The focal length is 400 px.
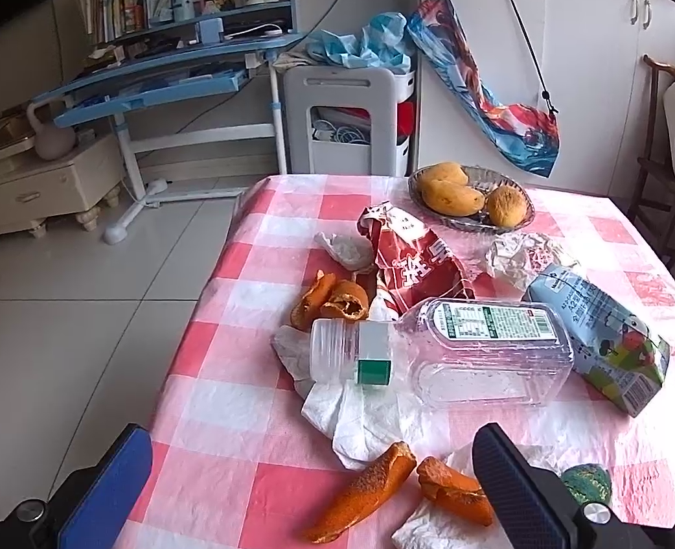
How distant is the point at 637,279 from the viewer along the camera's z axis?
0.341 meters

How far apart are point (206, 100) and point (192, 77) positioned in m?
0.508

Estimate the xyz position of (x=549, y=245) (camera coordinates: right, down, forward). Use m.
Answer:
(0.194, -0.030, 0.330)

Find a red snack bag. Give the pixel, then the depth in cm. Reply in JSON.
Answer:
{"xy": [410, 264], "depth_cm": 33.0}

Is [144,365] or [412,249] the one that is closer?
[412,249]

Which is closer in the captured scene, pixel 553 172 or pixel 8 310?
pixel 8 310

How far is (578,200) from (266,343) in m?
0.450

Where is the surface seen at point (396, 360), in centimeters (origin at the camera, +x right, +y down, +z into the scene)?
(3.4, 4.8, 22.0)

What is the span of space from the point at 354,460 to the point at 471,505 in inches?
2.74

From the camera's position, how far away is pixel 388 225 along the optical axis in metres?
0.335

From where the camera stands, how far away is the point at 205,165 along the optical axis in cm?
152.8

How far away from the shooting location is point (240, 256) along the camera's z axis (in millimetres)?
367

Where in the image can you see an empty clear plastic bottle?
(449, 349)

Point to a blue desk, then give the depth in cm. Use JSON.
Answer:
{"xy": [183, 83], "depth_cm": 85.1}

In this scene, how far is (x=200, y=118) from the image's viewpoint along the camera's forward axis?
137.7 cm

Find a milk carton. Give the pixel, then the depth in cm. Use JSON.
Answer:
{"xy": [604, 329], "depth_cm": 22.8}

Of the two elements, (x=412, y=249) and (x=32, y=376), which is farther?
(x=32, y=376)

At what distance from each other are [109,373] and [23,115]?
3.650ft

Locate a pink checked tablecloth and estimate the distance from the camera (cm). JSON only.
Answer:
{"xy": [241, 478], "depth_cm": 19.8}

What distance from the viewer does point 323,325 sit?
0.234 meters

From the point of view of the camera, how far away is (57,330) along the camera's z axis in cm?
89.3

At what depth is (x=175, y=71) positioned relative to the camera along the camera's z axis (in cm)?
93.5
